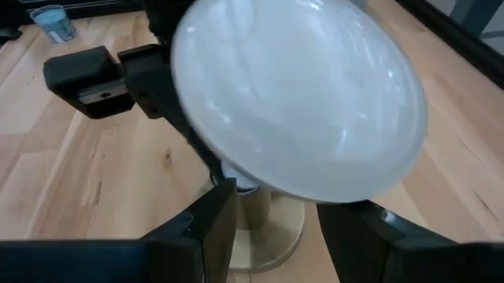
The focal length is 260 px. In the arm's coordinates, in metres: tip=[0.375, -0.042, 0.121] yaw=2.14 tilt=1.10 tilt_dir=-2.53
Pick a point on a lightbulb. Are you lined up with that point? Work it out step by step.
Lightbulb: pixel (302, 97)
Spot straight below the gripper: (277, 187)
Offset right in the picture ≈ 0.008 m
Offset up in the picture ≈ 0.007 m
Picture right, in the arm's axes = (cos(yaw), sin(yaw)) = (cos(2.14), sin(2.14)) = (-0.539, 0.842)
Picture up, in the arm's axes = (-sin(yaw), cos(yaw)) = (-0.842, -0.539)
Move = offset right × picture right + offset up × picture up = 0.008 × (-0.539, 0.842) + 0.007 × (-0.842, -0.539) = (-0.010, 0.003) m
New position = tip + move = (0.375, -0.042) + (-0.010, 0.003) = (0.365, -0.039) m
Distance to move = √((-0.010)² + 0.003²) = 0.010 m
Lined up (within 0.02 m)? 0.010 < 0.02, so yes
